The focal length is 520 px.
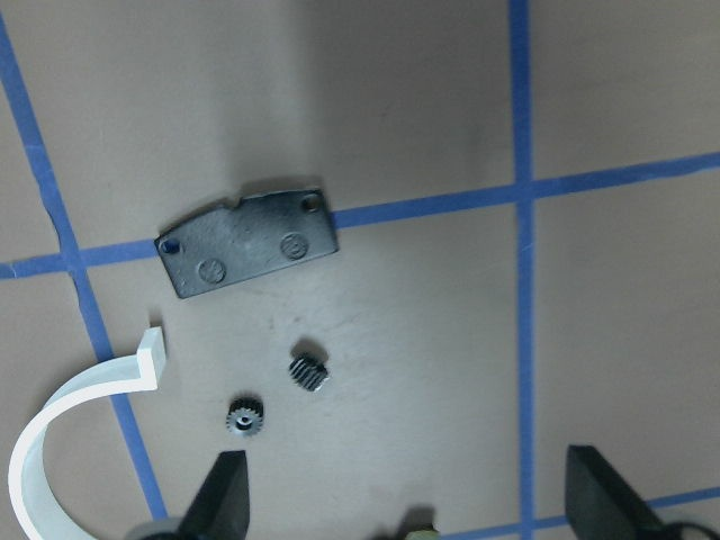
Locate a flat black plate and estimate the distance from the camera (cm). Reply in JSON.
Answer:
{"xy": [248, 242], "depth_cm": 27.3}

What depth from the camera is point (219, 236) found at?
10.66 inches

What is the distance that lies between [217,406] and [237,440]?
2.7 centimetres

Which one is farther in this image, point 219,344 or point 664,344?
point 664,344

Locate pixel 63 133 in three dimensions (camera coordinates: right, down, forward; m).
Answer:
(-0.151, -0.068, 0.260)

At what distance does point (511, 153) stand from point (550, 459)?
0.683 ft

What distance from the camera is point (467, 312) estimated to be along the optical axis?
30.8 cm

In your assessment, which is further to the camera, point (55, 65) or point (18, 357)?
point (18, 357)

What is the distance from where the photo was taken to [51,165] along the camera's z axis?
264mm

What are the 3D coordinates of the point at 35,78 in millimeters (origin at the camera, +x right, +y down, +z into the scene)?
(-160, -93, 251)

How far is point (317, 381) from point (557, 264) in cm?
15.6

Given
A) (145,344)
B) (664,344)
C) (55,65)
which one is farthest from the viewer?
(664,344)

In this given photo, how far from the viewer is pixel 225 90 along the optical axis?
0.26 meters

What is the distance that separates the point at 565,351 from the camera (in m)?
0.32

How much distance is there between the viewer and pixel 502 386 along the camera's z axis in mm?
327

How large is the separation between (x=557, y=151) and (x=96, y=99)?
238 millimetres

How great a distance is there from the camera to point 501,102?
270mm

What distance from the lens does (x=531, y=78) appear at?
26.7cm
